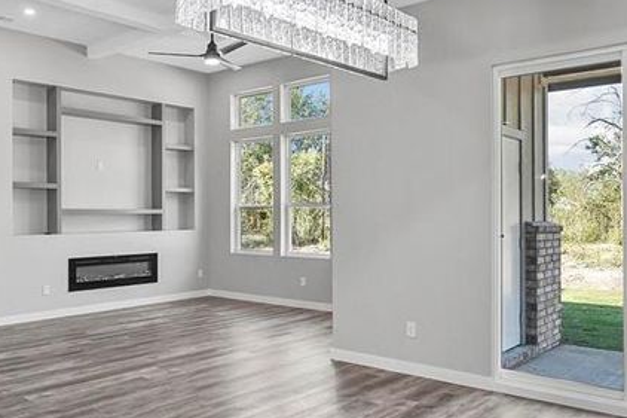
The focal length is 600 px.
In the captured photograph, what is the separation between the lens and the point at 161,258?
8612 mm

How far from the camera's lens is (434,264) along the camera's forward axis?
4.85 meters

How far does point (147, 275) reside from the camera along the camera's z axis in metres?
8.43

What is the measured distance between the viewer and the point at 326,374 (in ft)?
16.2

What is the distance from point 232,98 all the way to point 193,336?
4.14m

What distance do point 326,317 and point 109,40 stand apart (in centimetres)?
435

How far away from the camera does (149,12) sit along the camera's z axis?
20.5 ft

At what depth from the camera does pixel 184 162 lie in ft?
30.6

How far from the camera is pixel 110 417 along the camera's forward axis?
3746mm

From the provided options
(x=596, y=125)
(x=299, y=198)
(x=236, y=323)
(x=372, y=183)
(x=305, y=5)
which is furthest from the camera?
(x=299, y=198)

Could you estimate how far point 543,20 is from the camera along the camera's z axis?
4463mm

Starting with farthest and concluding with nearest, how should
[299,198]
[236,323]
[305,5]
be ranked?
[299,198]
[236,323]
[305,5]

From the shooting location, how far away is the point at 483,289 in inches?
182

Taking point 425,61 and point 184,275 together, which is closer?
point 425,61

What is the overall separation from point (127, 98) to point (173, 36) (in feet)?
5.98

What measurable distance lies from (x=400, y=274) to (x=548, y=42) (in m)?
2.01

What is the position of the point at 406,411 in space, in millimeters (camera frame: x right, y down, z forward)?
(582, 1327, 4073)

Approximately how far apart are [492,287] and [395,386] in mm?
1014

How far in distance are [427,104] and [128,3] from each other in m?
3.25

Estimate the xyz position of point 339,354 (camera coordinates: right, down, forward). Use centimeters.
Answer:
(20, 128, 537)

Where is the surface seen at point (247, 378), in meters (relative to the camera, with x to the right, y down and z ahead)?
(-0.54, 1.33, 4.72)

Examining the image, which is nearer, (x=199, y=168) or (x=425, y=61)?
(x=425, y=61)

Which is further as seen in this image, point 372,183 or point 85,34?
point 85,34
